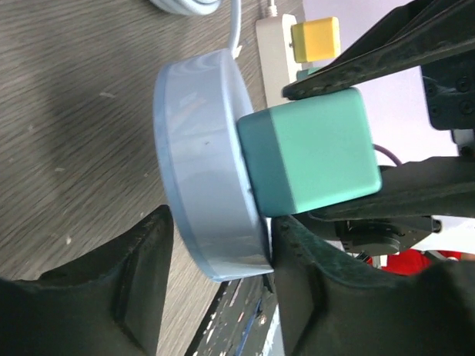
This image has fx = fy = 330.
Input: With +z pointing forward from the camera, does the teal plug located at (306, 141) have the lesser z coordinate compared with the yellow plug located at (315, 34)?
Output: Yes
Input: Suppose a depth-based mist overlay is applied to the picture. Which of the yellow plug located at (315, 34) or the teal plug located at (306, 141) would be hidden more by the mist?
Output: The yellow plug
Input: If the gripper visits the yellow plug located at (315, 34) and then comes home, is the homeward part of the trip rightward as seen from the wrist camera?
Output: No
